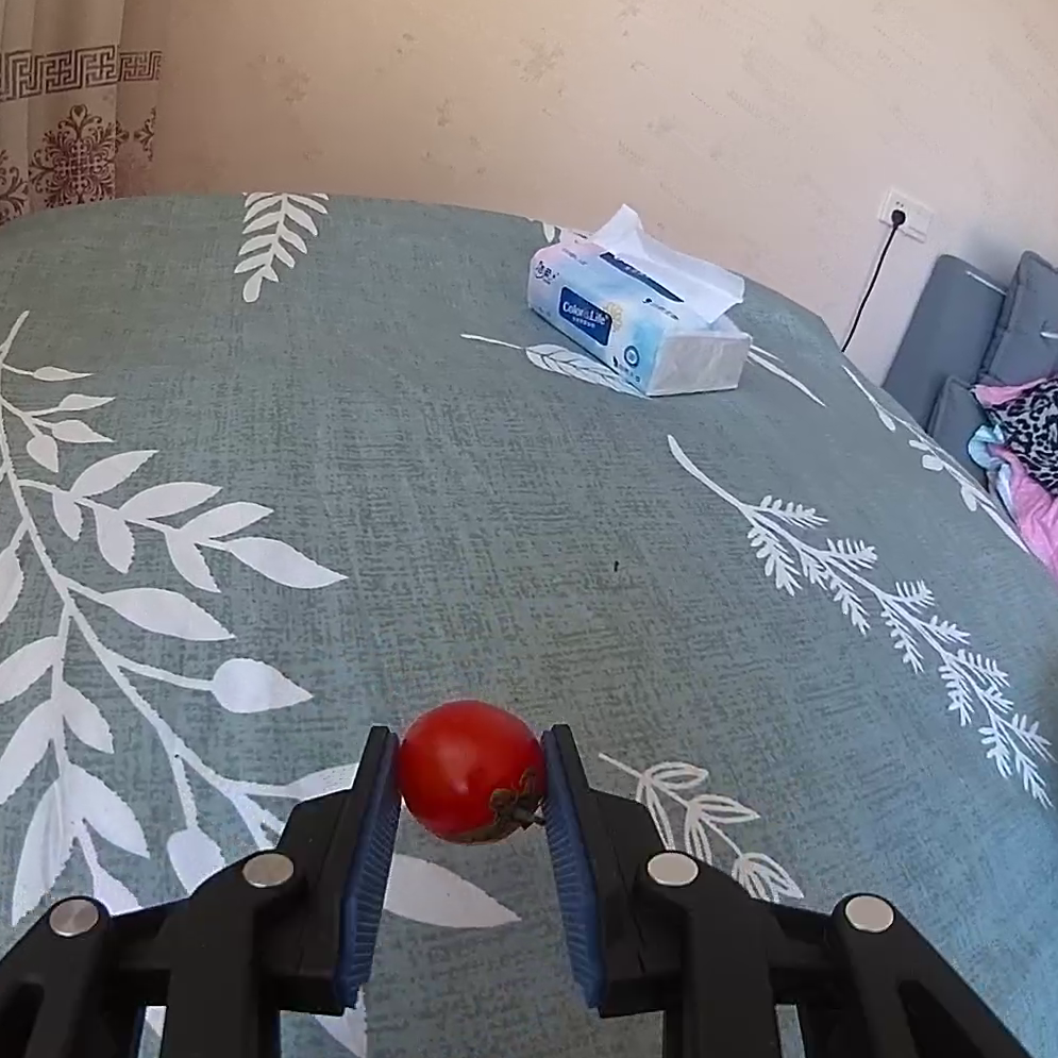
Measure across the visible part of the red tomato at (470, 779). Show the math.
Physical size ≈ 2.6 cm
Opposite edges: (470, 700), (470, 843)
Size in pixels = 843 − 700 = 143 px
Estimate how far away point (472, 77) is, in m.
0.88
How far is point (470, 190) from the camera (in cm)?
102.8
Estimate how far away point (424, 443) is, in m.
0.28
